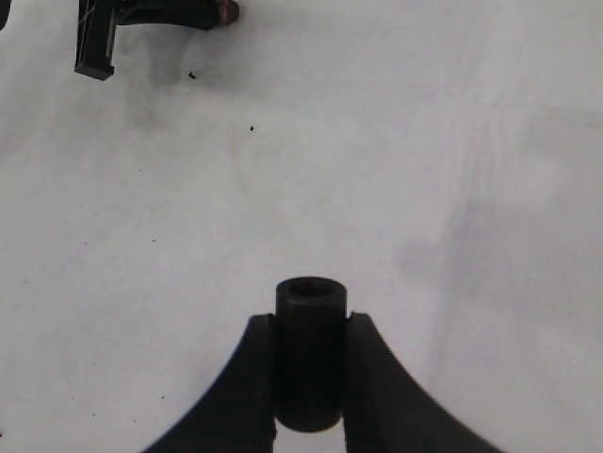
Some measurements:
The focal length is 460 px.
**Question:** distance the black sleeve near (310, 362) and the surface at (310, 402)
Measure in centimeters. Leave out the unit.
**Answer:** 0.9

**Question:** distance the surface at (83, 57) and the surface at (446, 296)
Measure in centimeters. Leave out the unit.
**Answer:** 27.7

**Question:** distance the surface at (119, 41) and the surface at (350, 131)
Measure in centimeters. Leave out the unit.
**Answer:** 21.0

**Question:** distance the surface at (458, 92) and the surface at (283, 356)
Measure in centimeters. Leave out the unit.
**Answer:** 28.5

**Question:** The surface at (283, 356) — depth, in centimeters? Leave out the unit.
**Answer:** 10.8

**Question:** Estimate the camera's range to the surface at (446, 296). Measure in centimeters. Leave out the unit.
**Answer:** 30.7

